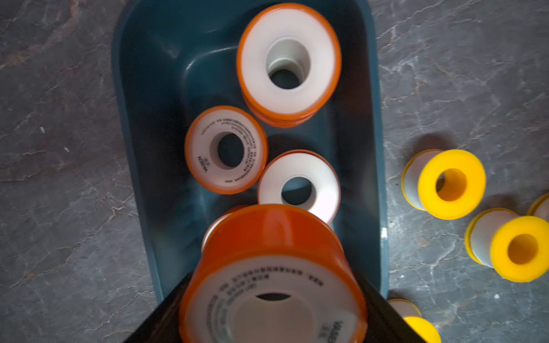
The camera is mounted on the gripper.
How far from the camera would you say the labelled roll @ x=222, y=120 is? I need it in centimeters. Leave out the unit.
16.0

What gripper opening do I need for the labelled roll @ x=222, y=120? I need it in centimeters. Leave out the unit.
6.9

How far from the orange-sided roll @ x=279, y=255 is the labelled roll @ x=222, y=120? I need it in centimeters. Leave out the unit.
12.8

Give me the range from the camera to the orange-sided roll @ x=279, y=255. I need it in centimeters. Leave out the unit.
5.7

